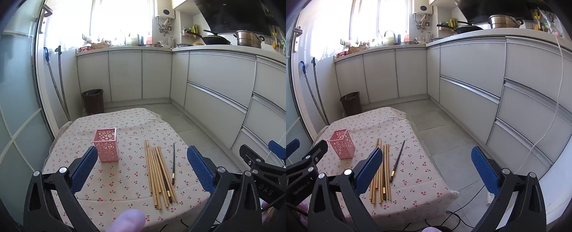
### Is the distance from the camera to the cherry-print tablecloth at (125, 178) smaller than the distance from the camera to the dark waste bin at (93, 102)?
Yes.

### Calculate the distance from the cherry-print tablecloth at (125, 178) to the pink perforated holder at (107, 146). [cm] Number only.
11.9

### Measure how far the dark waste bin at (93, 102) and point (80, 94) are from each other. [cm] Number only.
34.0

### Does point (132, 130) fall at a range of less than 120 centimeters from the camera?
Yes.

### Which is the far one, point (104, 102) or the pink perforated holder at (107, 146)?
point (104, 102)

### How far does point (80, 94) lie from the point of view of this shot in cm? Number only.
120.1

